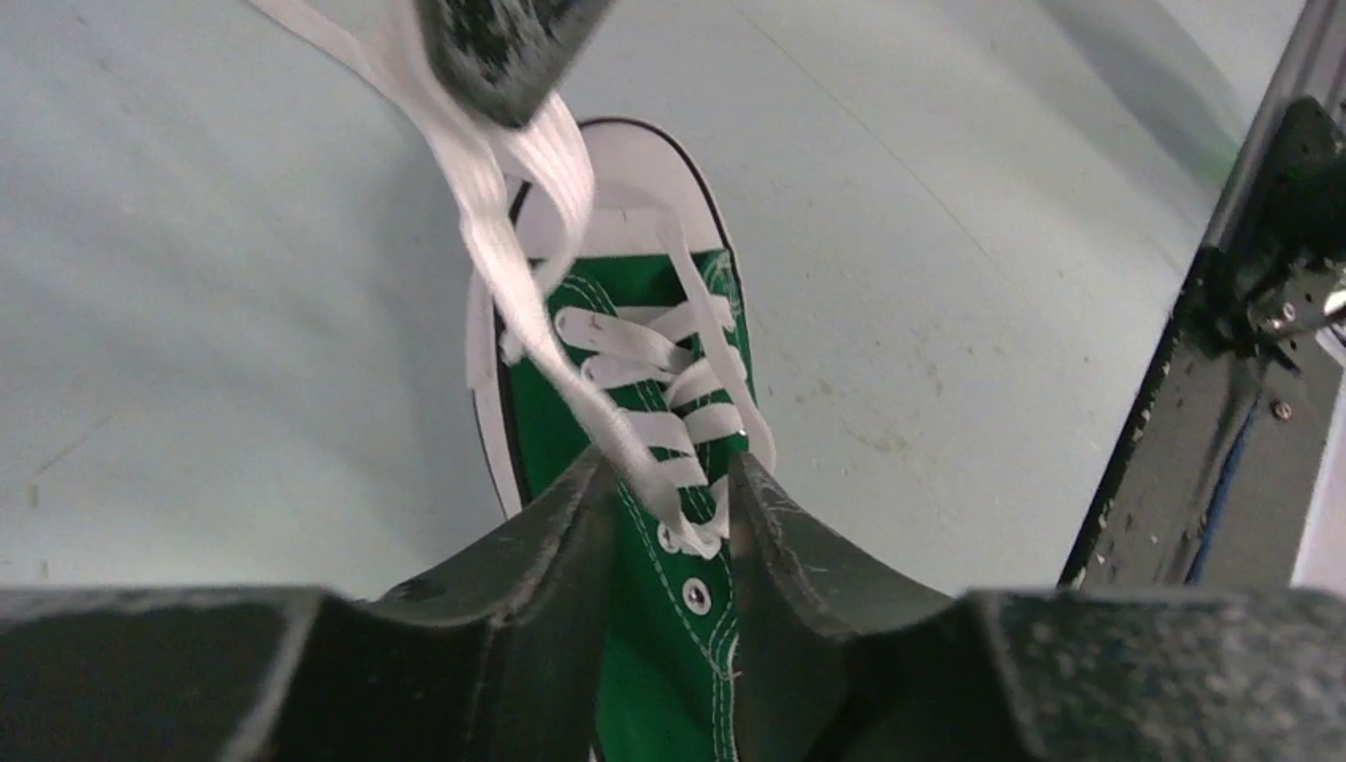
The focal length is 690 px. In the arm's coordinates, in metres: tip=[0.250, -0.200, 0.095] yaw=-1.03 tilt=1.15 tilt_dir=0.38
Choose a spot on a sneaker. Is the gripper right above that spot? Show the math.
Sneaker: at (619, 305)
Where the gripper would land: (577, 494)
Offset right in the image ≈ 0.002 m
Offset up in the image ≈ 0.054 m
Image right, in the arm's axes = (cos(yaw), sin(yaw)) = (cos(-1.03), sin(-1.03)) = (0.515, -0.857)
Image up, in the arm's axes = (-sin(yaw), cos(yaw)) = (0.857, 0.515)
Move = offset right × image right + offset up × image up = 0.002 × (0.515, -0.857) + 0.054 × (0.857, 0.515) = (0.047, 0.026) m
New position = tip + move = (0.250, -0.200) + (0.047, 0.026) = (0.297, -0.174) m
Length of the move = √(0.047² + 0.026²) = 0.054 m
Lined up (within 0.02 m)? 0.054 ≥ 0.02, so no
